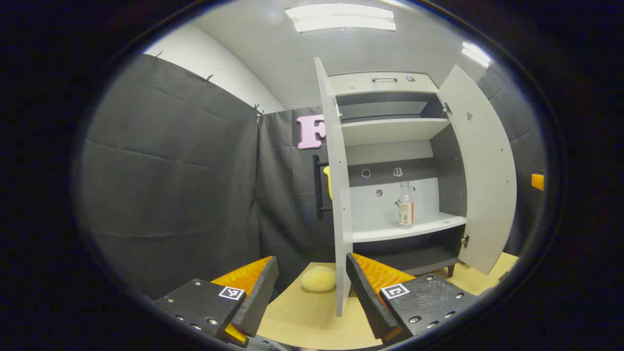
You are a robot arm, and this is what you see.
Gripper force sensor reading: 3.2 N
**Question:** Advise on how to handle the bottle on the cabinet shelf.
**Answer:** Grip it gently around the body and keep it upright so it doesn't tip or break.

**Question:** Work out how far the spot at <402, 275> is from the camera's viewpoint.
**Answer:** About 0.083 m

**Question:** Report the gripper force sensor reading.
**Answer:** 3.2 N

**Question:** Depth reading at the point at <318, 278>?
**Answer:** About 0.574 m

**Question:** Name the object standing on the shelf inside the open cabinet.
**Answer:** A clear bottle

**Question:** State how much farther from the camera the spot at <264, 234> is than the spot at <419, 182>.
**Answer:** About 0.364 m

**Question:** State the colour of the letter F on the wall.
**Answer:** Pink

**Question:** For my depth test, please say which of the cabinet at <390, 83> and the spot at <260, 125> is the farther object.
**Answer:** The spot at <260, 125>

